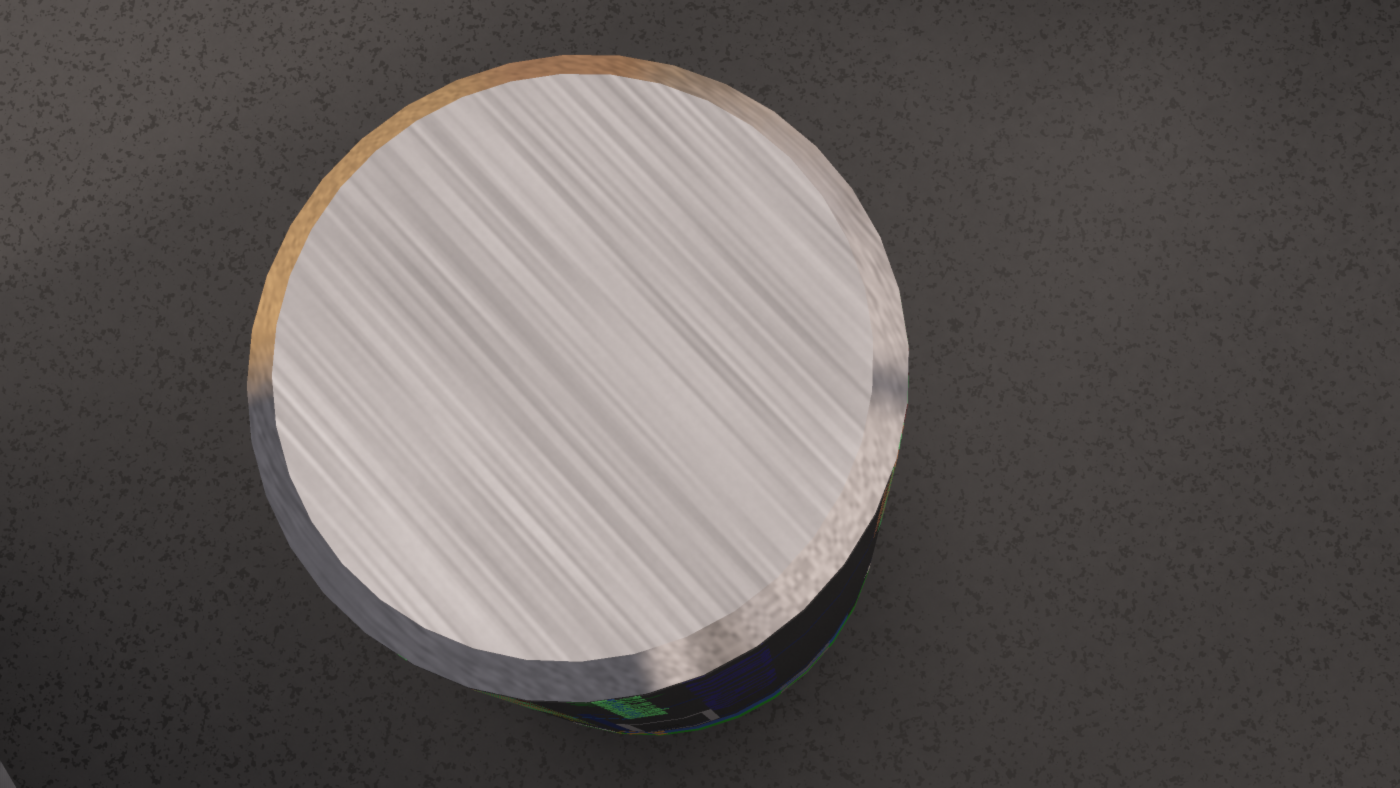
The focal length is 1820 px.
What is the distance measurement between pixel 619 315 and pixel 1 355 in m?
0.17

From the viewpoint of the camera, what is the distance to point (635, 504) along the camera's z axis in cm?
19.5

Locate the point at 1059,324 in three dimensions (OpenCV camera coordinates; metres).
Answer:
(0.061, -0.012, 0.309)

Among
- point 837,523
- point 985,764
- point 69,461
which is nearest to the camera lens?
point 837,523

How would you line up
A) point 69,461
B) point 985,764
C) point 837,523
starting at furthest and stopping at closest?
point 69,461 → point 985,764 → point 837,523

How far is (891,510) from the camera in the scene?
30.4cm

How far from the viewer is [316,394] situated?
0.20 meters

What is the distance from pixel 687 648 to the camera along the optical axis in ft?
0.63

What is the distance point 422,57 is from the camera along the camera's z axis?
32.7 cm

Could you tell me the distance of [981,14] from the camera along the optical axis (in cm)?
32.2

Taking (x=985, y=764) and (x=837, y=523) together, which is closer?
(x=837, y=523)

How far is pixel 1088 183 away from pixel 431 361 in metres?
0.15

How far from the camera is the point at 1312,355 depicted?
0.30 m

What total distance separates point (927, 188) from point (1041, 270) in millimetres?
24

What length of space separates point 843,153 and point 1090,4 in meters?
0.05

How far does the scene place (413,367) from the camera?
200 mm

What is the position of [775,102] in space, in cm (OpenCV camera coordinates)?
(1.3, -5.1, 32.1)

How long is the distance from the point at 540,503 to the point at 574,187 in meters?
0.04

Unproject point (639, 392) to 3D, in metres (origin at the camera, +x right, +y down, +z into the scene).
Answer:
(-0.007, 0.000, 0.198)

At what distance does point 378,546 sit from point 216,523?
12.4 centimetres

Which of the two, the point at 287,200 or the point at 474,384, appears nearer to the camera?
the point at 474,384

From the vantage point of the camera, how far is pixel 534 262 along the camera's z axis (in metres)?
0.20

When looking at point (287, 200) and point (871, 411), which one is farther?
point (287, 200)
